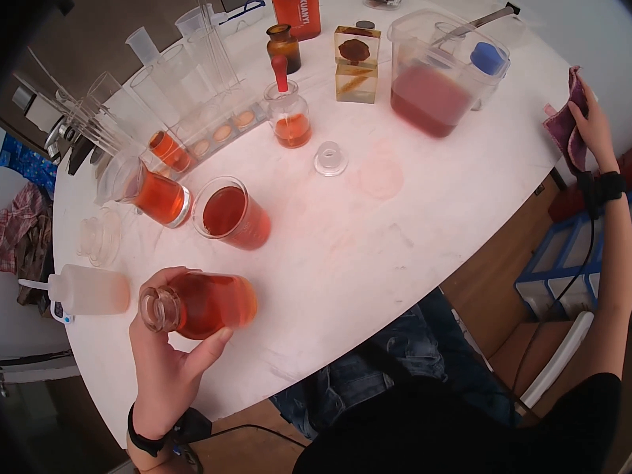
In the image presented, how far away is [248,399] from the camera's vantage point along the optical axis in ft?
0.721

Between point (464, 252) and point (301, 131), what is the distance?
0.225 metres

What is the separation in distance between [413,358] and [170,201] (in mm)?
416

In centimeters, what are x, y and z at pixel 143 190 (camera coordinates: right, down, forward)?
(-17.9, -4.8, 20.0)

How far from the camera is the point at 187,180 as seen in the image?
286 millimetres

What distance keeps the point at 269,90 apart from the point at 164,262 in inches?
9.25

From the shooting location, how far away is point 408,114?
0.246m

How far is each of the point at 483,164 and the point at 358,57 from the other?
204 millimetres

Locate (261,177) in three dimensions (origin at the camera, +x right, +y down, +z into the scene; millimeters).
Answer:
(-65, -70, 275)

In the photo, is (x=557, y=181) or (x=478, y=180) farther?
(x=557, y=181)

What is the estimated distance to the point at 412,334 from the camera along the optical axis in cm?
36.4

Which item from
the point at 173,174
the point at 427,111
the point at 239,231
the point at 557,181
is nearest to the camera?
the point at 239,231

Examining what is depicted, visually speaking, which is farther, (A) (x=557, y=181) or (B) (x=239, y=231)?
(A) (x=557, y=181)

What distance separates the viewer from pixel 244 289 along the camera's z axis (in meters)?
0.210

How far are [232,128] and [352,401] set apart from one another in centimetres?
41.4

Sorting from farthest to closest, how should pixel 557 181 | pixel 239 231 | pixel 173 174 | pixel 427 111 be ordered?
pixel 557 181 → pixel 173 174 → pixel 427 111 → pixel 239 231

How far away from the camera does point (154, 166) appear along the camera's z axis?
26.4 cm

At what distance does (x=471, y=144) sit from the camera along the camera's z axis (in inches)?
9.99

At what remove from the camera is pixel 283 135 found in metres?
0.265

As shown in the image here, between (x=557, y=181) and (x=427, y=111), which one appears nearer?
(x=427, y=111)

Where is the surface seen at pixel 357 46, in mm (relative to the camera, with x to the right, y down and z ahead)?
(41, -219, 213)

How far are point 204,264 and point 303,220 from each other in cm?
12.5

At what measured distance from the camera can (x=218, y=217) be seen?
23.2cm
